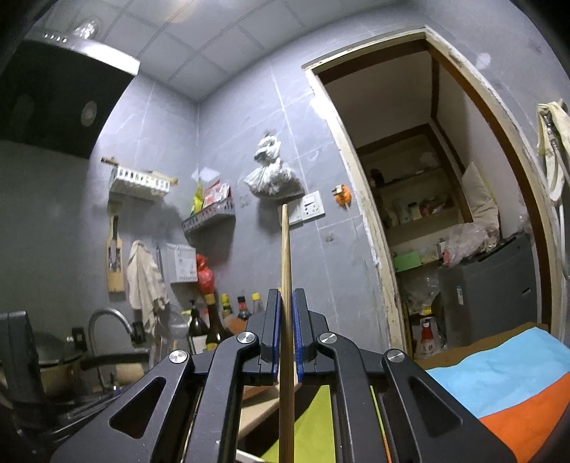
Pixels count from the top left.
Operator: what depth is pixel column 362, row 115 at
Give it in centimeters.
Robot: Approximately 168.1 centimeters.
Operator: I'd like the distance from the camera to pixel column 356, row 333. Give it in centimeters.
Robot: Approximately 64.1 centimeters.
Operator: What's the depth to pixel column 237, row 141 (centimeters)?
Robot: Approximately 100.1 centimeters.
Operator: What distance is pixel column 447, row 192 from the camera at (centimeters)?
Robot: Approximately 152.3 centimeters.
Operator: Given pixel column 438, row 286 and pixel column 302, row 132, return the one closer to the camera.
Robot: Pixel column 302, row 132.
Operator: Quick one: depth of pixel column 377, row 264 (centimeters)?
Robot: Approximately 64.2 centimeters.
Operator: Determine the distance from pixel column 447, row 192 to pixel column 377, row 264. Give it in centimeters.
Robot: Approximately 154.9 centimeters.
